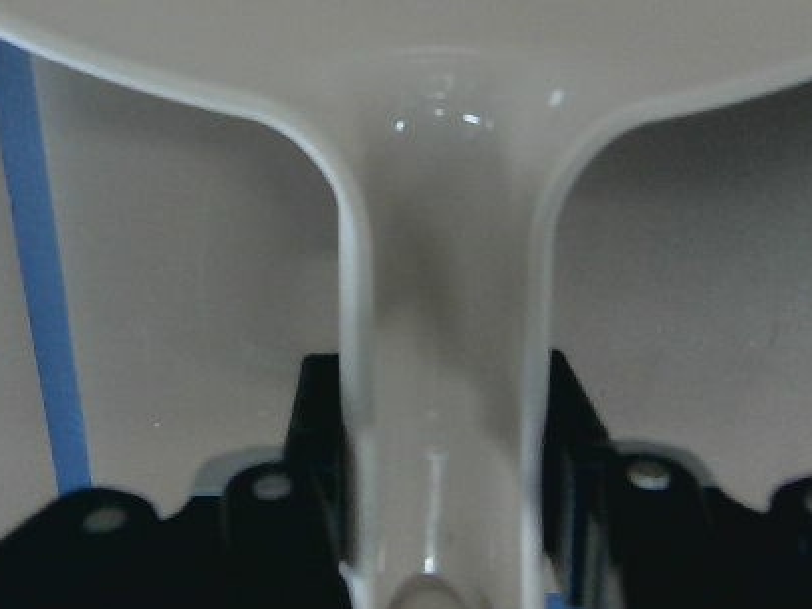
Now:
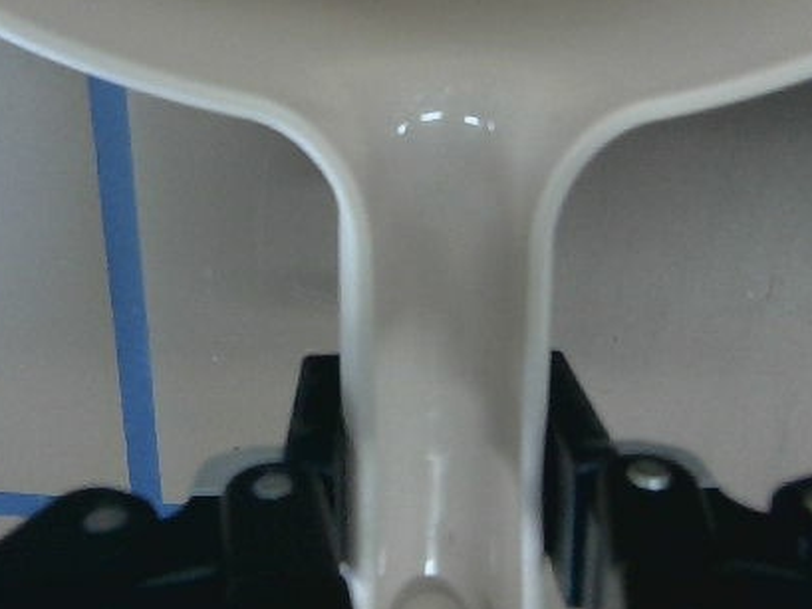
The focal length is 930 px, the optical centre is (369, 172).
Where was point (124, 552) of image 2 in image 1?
on the gripper
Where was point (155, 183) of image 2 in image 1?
[80, 235]
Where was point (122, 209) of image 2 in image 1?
[43, 264]
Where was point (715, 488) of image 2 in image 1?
on the gripper
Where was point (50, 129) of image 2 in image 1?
out of view
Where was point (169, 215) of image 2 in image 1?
[98, 269]
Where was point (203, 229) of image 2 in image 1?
[137, 284]
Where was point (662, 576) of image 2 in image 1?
on the gripper
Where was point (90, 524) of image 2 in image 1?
on the gripper
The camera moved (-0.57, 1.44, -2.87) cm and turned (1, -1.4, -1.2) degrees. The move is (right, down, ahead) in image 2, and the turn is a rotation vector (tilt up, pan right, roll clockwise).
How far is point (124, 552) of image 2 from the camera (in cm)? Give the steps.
Match in image 1: it moves with the camera, so can't triangulate
Depth by eye ≈ 10.1 cm
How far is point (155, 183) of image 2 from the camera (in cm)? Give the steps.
Match in image 1: (80, 235)
Lens distortion: small
With the camera's turn undone = (80, 235) rotated by (-1, 1.4, 1.2) degrees = (103, 245)
Disparity in y = 245 - 183 = 62 px
Pixels from centre = 245 - 172 = 73 px
Depth = (focal length * move down - pixels from centre * move ahead) / disparity = (930 * 1.44 - 73 * (-2.87)) / 62 = (1339.2 - (-209.51)) / 62 = 1548.71 / 62 = 25.0 cm
